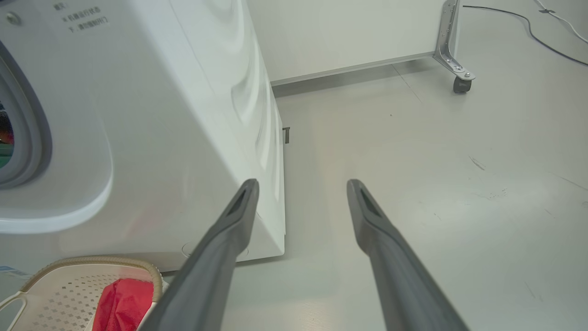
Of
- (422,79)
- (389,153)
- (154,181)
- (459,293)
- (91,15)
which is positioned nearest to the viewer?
(91,15)

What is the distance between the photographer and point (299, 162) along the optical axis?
1.822 ft

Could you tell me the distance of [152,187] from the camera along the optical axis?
227 millimetres

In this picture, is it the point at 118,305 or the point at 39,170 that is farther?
the point at 118,305

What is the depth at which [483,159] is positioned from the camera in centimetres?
44.9

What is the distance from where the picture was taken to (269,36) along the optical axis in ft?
2.015

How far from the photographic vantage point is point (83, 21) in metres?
0.124

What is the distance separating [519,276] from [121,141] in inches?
19.35

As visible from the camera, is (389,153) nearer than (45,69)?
No

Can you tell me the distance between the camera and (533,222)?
34.0cm

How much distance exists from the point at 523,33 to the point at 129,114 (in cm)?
120.6

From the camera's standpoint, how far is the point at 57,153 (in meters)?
0.210

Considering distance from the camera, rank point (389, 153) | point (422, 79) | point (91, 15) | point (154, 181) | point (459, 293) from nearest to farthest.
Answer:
1. point (91, 15)
2. point (154, 181)
3. point (459, 293)
4. point (389, 153)
5. point (422, 79)

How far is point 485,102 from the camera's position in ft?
1.841

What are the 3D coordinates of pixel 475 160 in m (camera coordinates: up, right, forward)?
(0.049, 0.373, 0.452)

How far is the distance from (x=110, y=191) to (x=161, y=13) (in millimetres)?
174

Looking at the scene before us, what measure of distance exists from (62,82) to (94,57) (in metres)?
0.051

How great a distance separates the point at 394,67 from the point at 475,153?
45.8 centimetres

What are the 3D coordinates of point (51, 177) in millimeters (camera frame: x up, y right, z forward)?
(8, -258, 233)

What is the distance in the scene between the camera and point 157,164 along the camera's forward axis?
20.6cm

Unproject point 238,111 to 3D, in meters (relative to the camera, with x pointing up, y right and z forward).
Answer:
(0.090, -0.068, 0.280)

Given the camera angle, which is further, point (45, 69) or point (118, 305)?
point (118, 305)

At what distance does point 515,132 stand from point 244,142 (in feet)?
1.904
